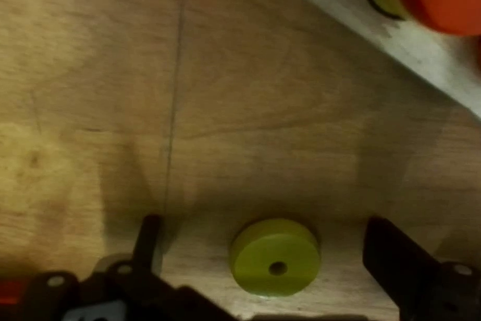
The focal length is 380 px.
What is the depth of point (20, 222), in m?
0.156
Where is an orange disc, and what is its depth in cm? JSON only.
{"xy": [456, 12], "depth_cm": 8.6}
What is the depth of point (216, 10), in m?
0.117
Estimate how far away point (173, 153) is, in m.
0.141
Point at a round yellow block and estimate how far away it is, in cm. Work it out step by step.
Location: (273, 251)
Edges: (229, 259), (319, 255)
Apparent size = sqrt((319 - 229)^2 + (259 - 255)^2) = 90 px
Actual size ≈ 3.6 cm
Depth = focal length * actual size / apparent size = 380 * 3.6 / 90 = 15.2 cm
